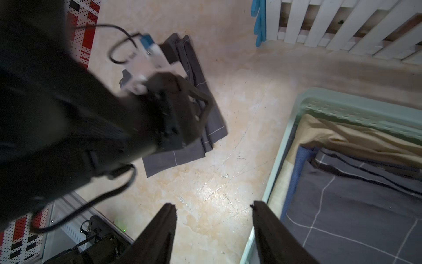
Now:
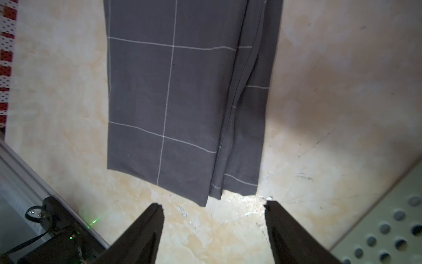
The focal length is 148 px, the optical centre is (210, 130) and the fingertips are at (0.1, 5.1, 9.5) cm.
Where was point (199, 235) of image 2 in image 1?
[193, 213]
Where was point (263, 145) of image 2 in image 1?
[217, 146]
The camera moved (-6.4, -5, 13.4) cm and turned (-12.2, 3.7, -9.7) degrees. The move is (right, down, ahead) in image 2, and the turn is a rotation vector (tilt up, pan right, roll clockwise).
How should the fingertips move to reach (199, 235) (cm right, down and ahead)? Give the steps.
In image 1: (193, 213)
Lens distortion: small
Corrected for the turn = (193, 213) rotated by (12.2, -3.7, 9.7) degrees = (175, 172)
Shift in y = 172 - 235 = -63 px
Pixels from centre = 172 - 130 = 42 px
Depth = (focal length * move down - pixels from centre * move ahead) / shift = (148 * (-5) - 42 * 13.4) / (-63) = (-740 - 562.8) / (-63) = -1302.8 / (-63) = 20.7 cm
Right of the camera ~ -1.6 cm
Down from the camera ~ 13.7 cm
From the fingertips = (right, down, depth) - fingertips = (-1.6, 13.7, 20.7) - (0.1, 5.1, 9.5) = (-1.7, 8.6, 11.2) cm
Between the fingers? no
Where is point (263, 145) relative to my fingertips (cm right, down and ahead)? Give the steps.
In image 1: (217, 146)
Lens distortion: small
Corrected for the turn = (217, 146) rotated by (12.2, -3.7, 9.7) degrees = (207, 115)
Shift in x = 207 - 263 = -56 px
Pixels from centre = 207 - 210 = -3 px
Depth = (focal length * move right - pixels from centre * move ahead) / shift = (148 * (-6.4) - (-3) * 13.4) / (-56) = (-947.2 - (-40.2)) / (-56) = -907 / (-56) = 16.2 cm
Right of the camera = (x - centre x) * depth / focal length = (263 - 210) * 16.2 / 148 = 5.8 cm
Down from the camera = (y - centre y) * depth / focal length = (145 - 130) * 16.2 / 148 = 1.6 cm
From the fingertips = (right, down, depth) - fingertips = (5.8, 1.6, 16.2) - (0.1, 5.1, 9.5) = (5.7, -3.5, 6.7) cm
Between the fingers? no
